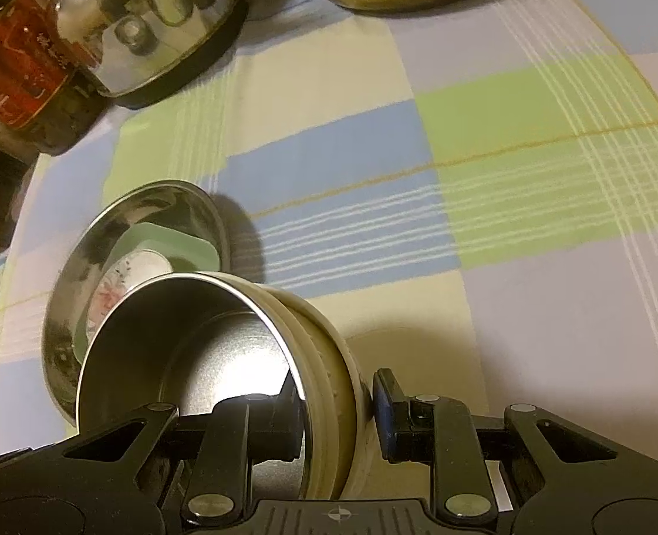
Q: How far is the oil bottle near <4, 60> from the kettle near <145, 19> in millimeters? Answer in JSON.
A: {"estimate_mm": 214}
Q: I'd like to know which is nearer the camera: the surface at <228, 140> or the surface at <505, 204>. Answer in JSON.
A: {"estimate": "surface at <505, 204>"}
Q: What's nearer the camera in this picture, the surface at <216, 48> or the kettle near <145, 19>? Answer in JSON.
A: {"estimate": "kettle near <145, 19>"}
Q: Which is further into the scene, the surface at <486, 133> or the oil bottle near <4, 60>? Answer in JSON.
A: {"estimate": "oil bottle near <4, 60>"}
